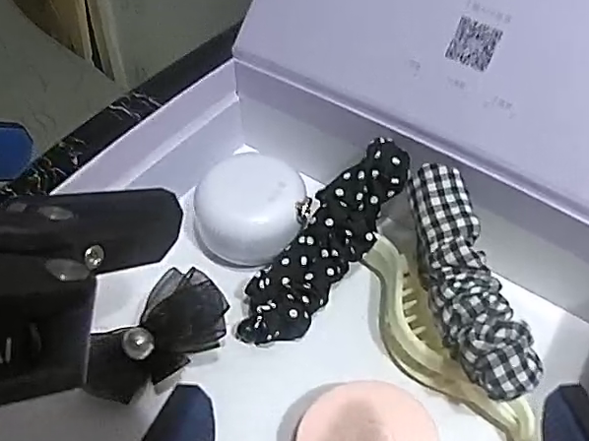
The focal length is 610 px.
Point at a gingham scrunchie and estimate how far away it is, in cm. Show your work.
Pixel: (467, 283)
Endpoints: (428, 301), (493, 271)
Apparent size = sqrt((493 - 428)**2 + (301 - 271)**2) = 72 px
Actual size ~ 2.5 cm
Distance = focal length * actual size / apparent size = 610 * 2.5 / 72 = 21.2 cm
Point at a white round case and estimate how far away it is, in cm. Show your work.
Pixel: (250, 209)
Endpoints: (225, 266), (265, 156)
Apparent size = sqrt((265 - 225)**2 + (266 - 156)**2) = 117 px
Actual size ~ 5.1 cm
Distance = focal length * actual size / apparent size = 610 * 5.1 / 117 = 26.6 cm
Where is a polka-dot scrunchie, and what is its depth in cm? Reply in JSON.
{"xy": [324, 243], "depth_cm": 24.4}
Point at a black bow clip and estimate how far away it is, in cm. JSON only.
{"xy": [176, 322], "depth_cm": 20.7}
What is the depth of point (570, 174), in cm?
22.8
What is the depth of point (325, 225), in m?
0.24
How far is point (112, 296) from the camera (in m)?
0.25
